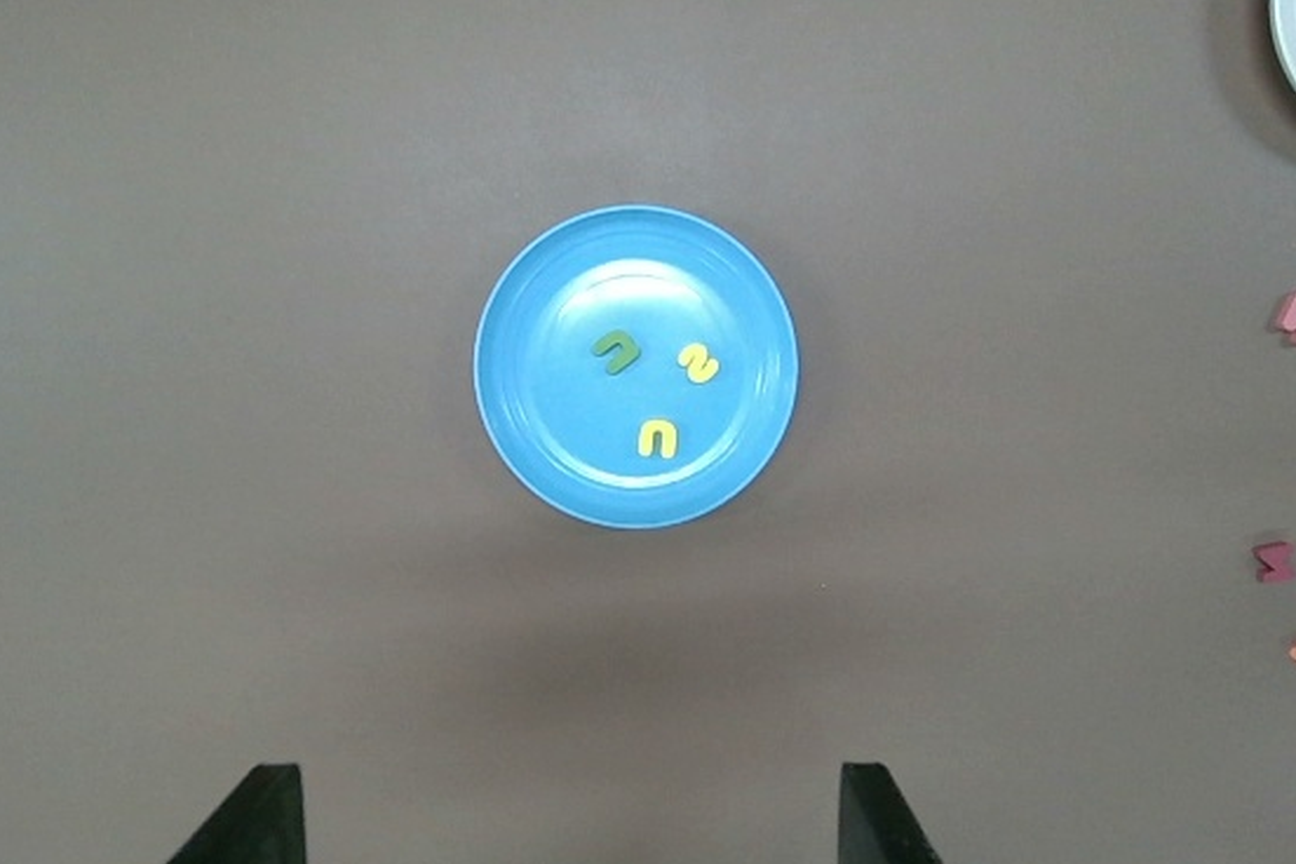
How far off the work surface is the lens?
579 mm

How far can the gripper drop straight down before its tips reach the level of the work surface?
426 mm

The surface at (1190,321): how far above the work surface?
0 mm

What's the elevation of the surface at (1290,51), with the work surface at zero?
16 mm

